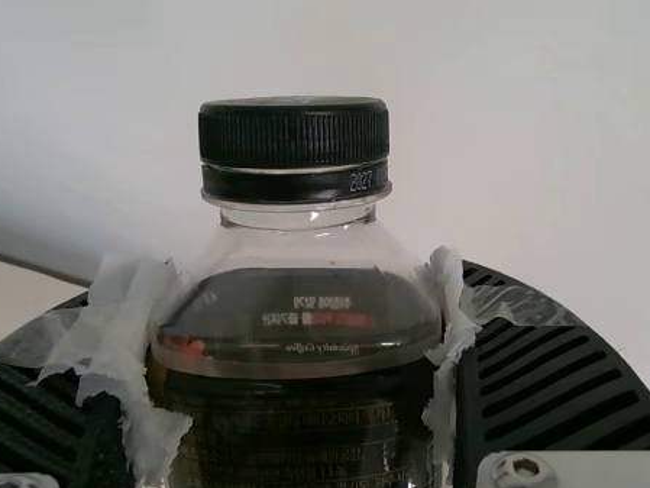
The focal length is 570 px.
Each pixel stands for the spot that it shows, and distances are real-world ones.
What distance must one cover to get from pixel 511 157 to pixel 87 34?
384 mm

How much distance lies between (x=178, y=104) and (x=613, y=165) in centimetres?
42.8

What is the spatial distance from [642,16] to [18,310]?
22.83 inches

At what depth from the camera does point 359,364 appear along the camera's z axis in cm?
9.0

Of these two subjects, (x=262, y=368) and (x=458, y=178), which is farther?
(x=458, y=178)

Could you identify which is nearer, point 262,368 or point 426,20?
point 262,368

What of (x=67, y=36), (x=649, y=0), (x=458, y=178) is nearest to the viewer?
(x=67, y=36)

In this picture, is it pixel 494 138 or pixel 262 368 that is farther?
pixel 494 138

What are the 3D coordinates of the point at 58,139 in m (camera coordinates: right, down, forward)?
(-0.201, -0.079, 0.438)

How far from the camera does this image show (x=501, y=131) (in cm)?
52.7

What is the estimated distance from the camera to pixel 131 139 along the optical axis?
1.497 ft

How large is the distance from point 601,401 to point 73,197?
0.486m

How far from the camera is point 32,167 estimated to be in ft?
1.485

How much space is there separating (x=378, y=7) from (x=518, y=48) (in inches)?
5.15

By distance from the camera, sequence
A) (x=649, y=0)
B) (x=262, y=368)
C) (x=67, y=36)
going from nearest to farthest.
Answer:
(x=262, y=368)
(x=67, y=36)
(x=649, y=0)

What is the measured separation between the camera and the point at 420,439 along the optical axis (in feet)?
0.321

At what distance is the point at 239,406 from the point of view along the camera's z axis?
0.091 m

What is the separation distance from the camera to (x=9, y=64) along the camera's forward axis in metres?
0.378

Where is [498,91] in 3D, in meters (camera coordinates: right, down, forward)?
(0.154, -0.134, 0.496)

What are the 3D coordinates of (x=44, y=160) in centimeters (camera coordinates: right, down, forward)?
(-21.8, -6.5, 44.9)

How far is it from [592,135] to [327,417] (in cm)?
53.8

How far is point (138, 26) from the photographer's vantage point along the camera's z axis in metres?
0.382

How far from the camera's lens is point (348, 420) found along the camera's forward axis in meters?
0.091
